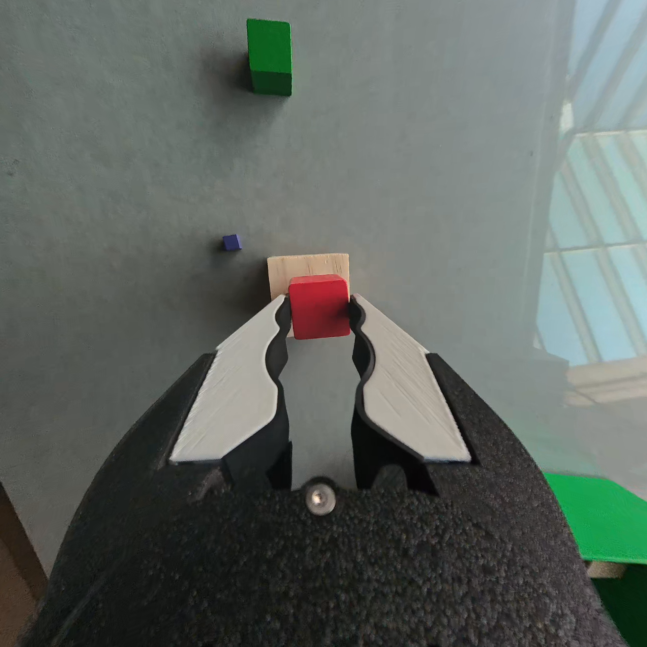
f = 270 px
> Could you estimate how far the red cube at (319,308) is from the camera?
135mm
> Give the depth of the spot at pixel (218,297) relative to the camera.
214mm
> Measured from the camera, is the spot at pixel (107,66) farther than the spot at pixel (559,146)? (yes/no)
No
